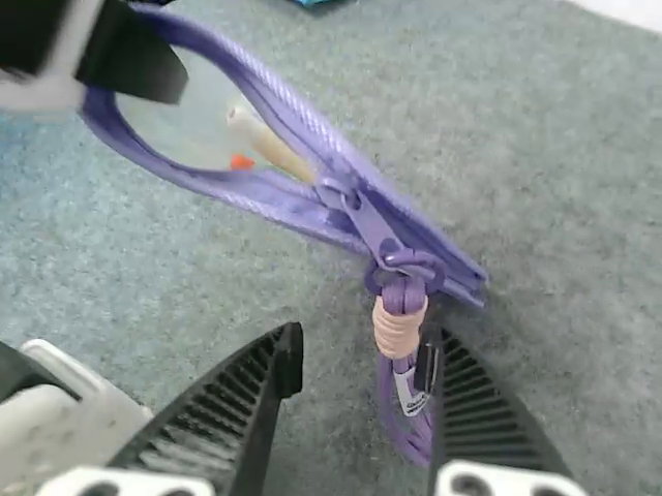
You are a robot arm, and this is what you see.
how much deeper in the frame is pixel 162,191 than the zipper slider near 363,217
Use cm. 24.1 cm
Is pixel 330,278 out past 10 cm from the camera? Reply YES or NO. YES
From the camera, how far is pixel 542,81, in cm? 38.0 cm
